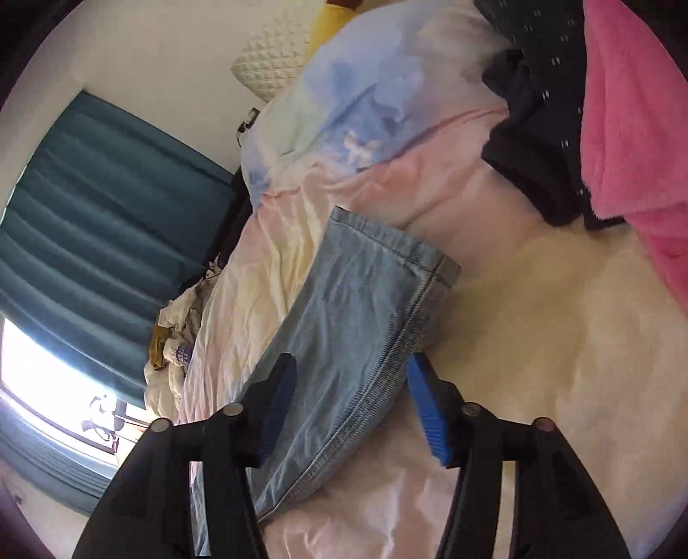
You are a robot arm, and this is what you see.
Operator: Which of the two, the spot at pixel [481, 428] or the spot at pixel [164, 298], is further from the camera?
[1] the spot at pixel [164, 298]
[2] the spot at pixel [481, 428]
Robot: [1]
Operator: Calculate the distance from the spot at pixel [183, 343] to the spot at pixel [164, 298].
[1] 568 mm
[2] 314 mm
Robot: [1]
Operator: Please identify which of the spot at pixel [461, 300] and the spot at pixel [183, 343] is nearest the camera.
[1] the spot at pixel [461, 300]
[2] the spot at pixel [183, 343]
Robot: [1]
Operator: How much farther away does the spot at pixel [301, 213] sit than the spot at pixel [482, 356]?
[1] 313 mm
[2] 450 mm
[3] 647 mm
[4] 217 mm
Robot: [1]
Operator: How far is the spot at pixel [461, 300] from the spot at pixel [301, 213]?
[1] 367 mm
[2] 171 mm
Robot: [1]
